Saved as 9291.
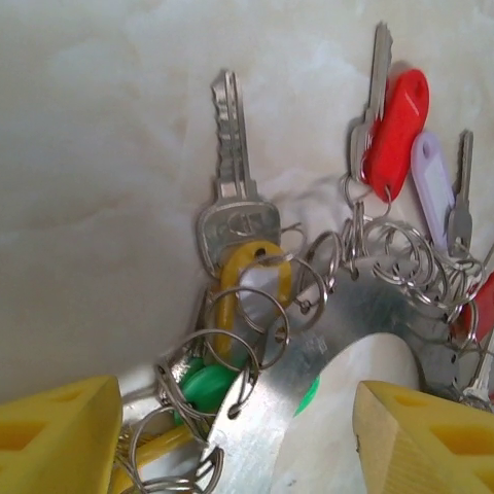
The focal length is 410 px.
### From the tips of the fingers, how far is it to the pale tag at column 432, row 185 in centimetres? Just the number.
11.1

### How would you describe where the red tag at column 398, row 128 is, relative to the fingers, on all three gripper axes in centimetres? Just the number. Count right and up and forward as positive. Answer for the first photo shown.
(5.4, 4.9, 7.1)

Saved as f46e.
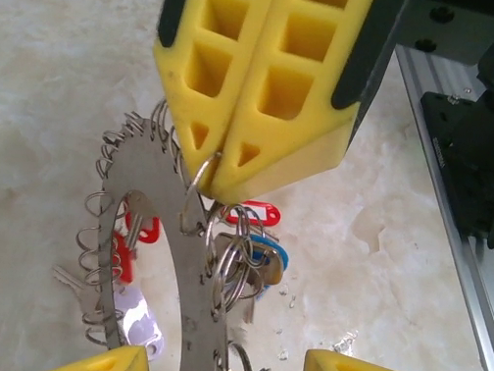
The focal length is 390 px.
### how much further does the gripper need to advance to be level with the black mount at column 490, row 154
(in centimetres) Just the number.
27.8

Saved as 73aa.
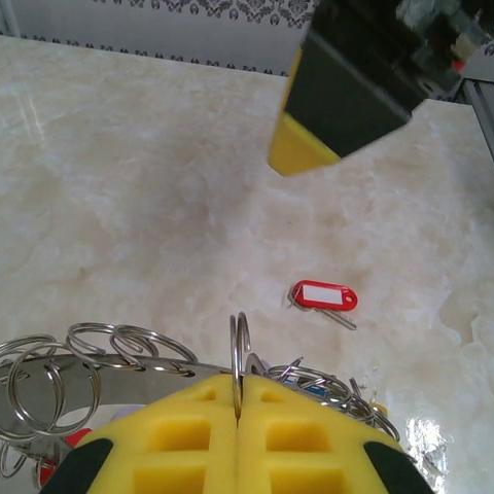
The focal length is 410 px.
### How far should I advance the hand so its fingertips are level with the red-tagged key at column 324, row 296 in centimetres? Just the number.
18.8

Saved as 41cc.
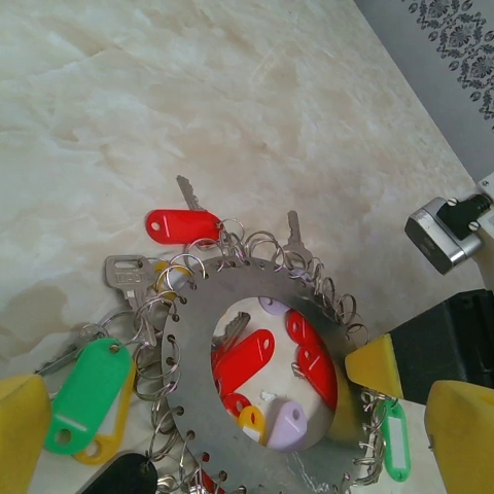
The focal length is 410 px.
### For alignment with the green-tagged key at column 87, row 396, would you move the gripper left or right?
left

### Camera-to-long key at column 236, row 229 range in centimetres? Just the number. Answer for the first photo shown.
11.1

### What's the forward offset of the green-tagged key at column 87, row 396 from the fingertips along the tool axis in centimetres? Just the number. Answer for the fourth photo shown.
5.5

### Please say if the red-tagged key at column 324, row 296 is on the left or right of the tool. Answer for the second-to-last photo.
right

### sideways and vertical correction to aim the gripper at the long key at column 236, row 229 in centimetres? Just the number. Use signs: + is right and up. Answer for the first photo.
(-0.1, 2.8)

